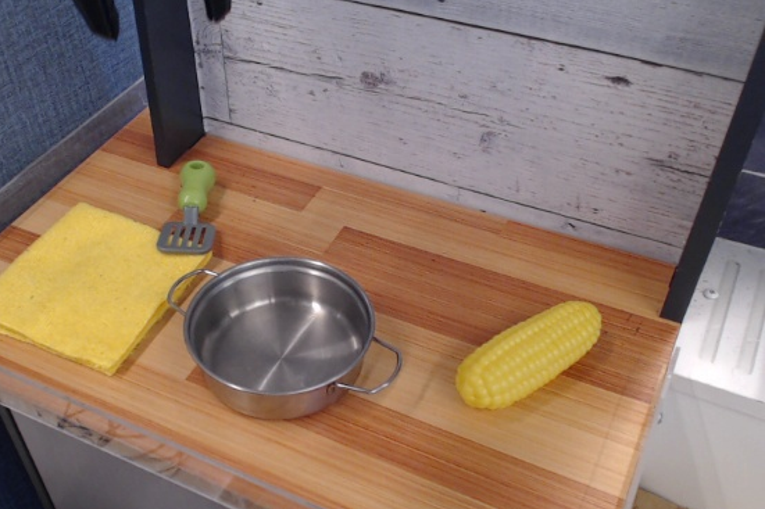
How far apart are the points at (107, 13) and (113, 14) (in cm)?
1.6
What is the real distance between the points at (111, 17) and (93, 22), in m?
0.016
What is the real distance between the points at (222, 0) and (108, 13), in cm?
5.6
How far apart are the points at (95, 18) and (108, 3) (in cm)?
1.8
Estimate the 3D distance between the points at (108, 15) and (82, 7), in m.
0.016
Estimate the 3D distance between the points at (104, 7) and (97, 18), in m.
0.006
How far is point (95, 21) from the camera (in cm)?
40.0
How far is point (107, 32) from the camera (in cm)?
40.7
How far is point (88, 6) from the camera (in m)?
0.393
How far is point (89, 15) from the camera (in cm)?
39.7
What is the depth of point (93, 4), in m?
0.393
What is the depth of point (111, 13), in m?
0.416
